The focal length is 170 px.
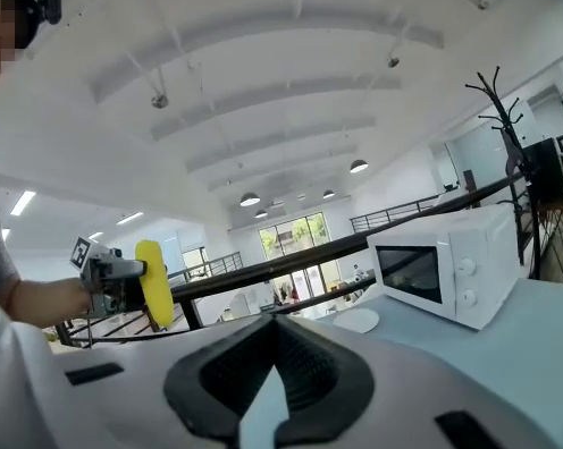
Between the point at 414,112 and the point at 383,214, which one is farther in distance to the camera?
the point at 383,214

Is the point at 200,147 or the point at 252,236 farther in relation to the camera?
the point at 252,236

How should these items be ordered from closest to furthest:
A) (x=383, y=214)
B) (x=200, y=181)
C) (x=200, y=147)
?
1. (x=200, y=147)
2. (x=200, y=181)
3. (x=383, y=214)

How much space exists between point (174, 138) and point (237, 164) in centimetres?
203.7

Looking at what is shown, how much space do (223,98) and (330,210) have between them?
5.890m

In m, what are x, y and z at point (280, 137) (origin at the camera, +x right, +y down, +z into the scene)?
(-0.009, -2.312, 4.311)

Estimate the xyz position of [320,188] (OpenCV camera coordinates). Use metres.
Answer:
(1.699, -1.553, 7.301)

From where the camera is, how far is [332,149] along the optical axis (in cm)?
554.3

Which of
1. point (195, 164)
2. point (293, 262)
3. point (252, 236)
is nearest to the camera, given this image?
point (293, 262)

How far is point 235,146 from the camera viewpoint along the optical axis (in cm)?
414.8

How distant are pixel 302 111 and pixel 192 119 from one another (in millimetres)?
2370

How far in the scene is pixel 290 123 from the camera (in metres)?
3.850

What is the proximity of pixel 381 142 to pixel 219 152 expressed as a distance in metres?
4.854

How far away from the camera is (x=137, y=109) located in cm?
198.5

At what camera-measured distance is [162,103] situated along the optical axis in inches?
56.12

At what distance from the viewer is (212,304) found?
144.91 inches

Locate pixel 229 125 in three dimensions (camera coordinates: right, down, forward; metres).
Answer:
(-1.093, -2.133, 3.316)

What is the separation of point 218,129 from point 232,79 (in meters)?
1.219

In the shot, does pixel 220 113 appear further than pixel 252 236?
No

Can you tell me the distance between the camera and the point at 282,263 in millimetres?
716

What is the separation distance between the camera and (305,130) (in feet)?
14.175

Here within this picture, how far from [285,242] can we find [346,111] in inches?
197.22

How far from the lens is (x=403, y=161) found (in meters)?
4.202
